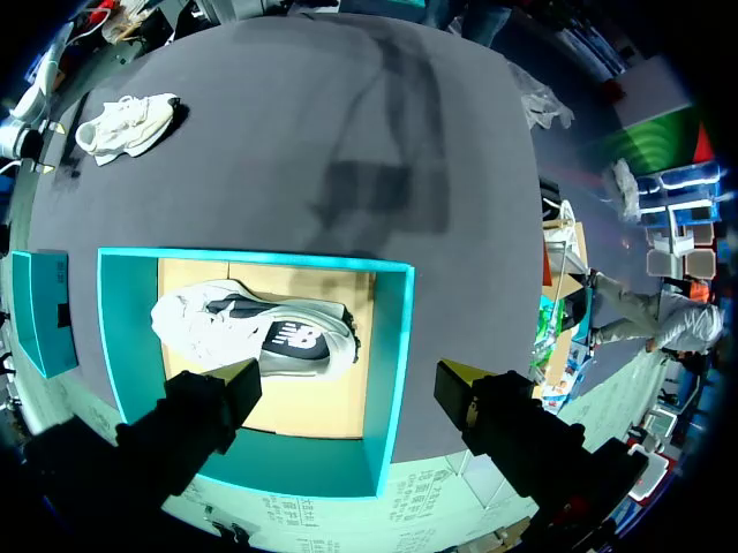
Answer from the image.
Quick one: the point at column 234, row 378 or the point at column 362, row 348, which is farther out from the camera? the point at column 362, row 348
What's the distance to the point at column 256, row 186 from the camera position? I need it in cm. 32.2 cm
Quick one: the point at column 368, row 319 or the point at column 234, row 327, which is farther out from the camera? the point at column 368, row 319
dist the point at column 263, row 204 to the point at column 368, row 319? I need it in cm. 22.6 cm
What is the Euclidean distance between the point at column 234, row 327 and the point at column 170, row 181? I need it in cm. 30.1 cm
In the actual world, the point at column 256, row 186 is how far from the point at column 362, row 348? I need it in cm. 28.7 cm
